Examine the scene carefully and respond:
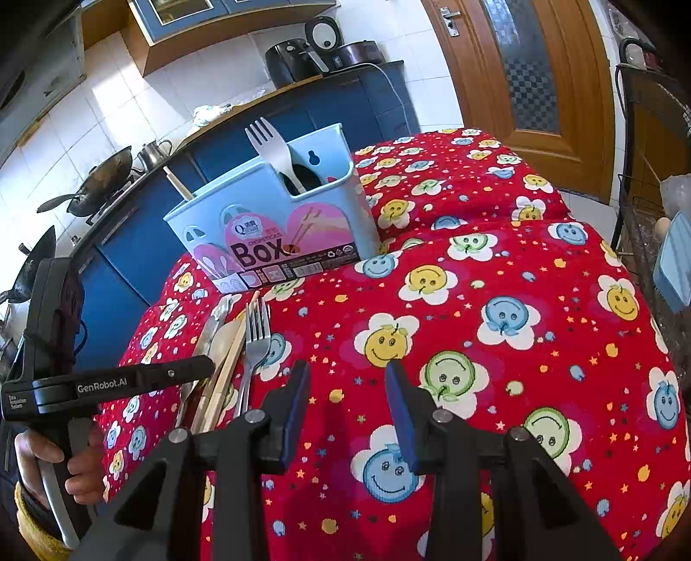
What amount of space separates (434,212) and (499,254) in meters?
0.092

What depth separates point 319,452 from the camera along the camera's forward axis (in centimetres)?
12.2

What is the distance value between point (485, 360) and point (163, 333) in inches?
13.45

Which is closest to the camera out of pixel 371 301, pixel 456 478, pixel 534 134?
pixel 456 478

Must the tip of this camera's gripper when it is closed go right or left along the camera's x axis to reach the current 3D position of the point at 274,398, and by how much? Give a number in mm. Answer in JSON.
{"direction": "left", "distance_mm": 28}

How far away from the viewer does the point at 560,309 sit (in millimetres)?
119

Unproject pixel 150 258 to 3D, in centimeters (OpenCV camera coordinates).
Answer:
(-57.0, -12.0, 61.2)

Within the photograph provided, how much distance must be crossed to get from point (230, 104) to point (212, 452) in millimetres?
1491

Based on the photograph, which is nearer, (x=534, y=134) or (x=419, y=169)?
(x=419, y=169)

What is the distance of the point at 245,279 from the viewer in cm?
25.3

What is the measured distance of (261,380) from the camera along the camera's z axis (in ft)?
0.561

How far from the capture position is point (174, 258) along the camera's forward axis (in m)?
0.668

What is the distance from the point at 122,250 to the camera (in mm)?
536

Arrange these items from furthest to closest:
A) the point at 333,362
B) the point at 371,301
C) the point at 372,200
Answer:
the point at 372,200 → the point at 371,301 → the point at 333,362

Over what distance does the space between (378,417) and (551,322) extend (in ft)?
0.364

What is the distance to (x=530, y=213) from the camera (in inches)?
7.93

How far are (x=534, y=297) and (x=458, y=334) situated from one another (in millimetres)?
56

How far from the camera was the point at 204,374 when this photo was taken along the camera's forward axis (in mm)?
180

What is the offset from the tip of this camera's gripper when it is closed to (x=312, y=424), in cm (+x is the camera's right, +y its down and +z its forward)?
(-2.0, 3.3, 0.7)

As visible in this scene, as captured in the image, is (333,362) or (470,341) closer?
(470,341)

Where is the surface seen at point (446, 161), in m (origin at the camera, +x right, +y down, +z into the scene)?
(0.131, -0.180, 0.294)

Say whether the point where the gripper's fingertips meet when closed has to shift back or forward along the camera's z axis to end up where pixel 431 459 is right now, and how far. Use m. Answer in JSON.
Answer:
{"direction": "back", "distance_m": 0.065}

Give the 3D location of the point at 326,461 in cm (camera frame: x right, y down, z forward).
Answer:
(-1.0, 8.3, 11.7)

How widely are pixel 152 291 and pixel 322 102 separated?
92.4cm

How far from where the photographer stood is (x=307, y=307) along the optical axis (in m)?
0.200

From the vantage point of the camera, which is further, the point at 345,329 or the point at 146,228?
the point at 146,228

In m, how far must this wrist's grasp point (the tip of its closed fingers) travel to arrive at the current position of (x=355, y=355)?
0.028
